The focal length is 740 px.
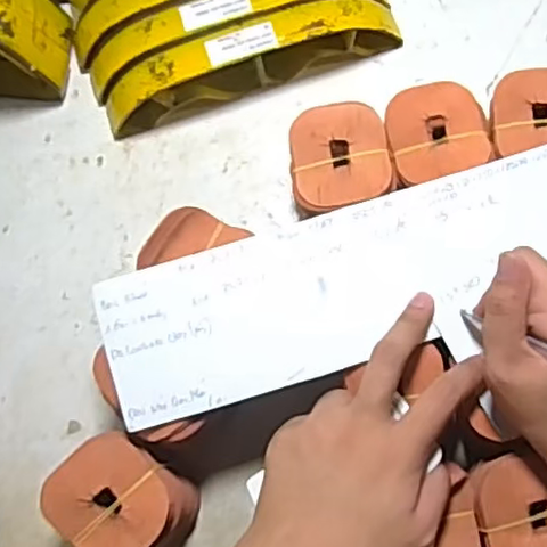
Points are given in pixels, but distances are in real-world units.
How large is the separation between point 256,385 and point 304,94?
23.9cm

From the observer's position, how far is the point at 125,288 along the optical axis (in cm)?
46.0

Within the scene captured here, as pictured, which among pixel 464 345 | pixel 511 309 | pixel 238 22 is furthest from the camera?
pixel 238 22

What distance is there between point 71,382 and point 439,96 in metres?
0.325

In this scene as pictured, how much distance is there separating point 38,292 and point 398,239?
0.273 metres

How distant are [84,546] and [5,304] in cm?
19.8

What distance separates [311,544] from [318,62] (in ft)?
1.139

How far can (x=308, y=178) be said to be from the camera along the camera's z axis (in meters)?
0.479

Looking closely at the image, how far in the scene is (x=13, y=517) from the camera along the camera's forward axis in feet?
1.729

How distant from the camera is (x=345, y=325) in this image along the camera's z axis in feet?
1.489

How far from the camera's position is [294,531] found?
0.378m

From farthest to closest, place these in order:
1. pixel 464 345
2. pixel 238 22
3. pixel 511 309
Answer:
pixel 238 22 → pixel 464 345 → pixel 511 309

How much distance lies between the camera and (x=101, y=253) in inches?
22.08

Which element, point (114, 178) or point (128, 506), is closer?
point (128, 506)

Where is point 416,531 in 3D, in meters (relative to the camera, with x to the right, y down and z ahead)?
(0.076, 0.136, 0.390)

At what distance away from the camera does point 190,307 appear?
0.457 meters

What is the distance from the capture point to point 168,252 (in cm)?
46.8

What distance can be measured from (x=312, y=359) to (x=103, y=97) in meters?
0.275

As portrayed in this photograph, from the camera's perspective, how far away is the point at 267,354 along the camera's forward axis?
1.482 feet

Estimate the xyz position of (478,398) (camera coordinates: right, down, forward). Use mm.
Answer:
(121, 74, 430)

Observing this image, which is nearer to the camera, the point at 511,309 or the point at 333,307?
the point at 511,309

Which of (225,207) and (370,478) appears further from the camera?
(225,207)

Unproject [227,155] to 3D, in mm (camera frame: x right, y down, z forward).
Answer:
(-35, -91, 570)
